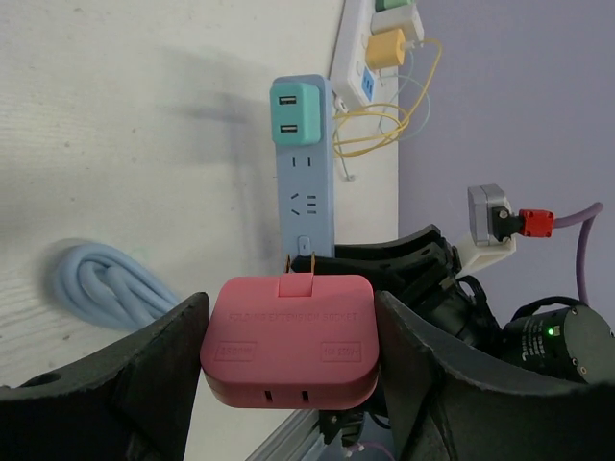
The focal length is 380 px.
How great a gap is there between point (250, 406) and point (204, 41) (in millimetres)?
275

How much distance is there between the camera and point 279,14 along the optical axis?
0.373m

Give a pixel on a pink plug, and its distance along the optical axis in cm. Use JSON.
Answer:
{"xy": [288, 337], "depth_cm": 12.7}

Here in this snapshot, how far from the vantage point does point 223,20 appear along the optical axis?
1.010 ft

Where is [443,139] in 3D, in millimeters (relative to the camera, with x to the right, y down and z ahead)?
(253, -183, 727)

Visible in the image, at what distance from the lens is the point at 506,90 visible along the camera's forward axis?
2.167 feet

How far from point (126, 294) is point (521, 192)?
26.42 inches

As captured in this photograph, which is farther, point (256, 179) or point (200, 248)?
point (256, 179)

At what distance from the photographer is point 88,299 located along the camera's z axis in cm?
21.4

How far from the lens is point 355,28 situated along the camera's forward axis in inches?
18.32

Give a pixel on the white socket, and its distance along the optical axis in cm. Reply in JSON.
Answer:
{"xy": [351, 58], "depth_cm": 45.2}

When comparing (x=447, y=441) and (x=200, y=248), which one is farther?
(x=200, y=248)

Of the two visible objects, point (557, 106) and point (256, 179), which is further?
point (557, 106)

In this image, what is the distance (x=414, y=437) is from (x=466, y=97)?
72.5cm

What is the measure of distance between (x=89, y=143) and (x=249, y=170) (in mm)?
146

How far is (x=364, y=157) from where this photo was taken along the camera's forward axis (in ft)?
1.887

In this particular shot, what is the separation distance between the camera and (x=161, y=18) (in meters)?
0.258

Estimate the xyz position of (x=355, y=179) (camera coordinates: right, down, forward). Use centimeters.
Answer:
(6.0, -7.9, 54.3)

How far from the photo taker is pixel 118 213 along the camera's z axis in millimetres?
238
